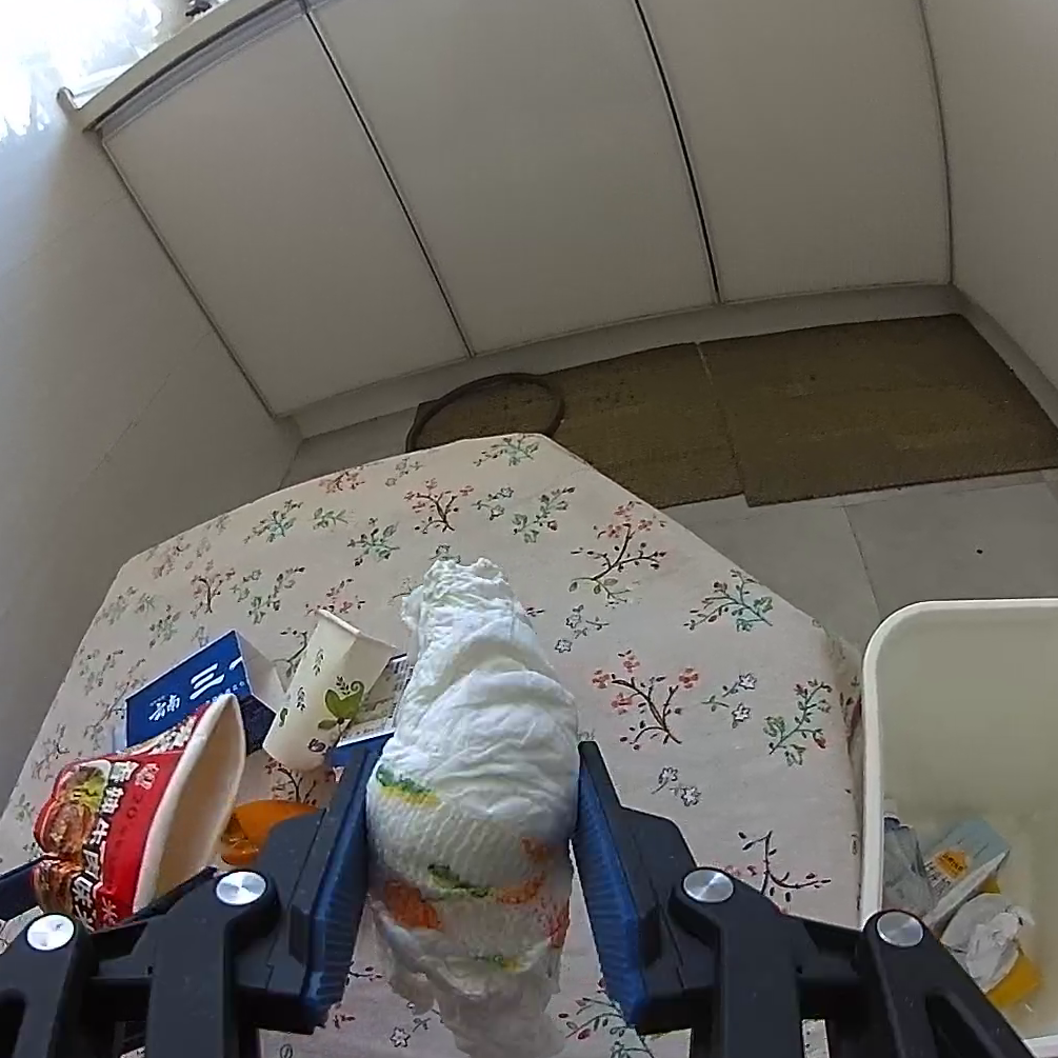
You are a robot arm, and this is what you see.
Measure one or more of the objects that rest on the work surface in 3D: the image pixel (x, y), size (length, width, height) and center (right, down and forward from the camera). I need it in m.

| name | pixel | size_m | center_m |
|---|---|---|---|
| white paper cup | [338, 664] | [0.076, 0.044, 0.066] | [-0.098, 0.096, 0.316] |

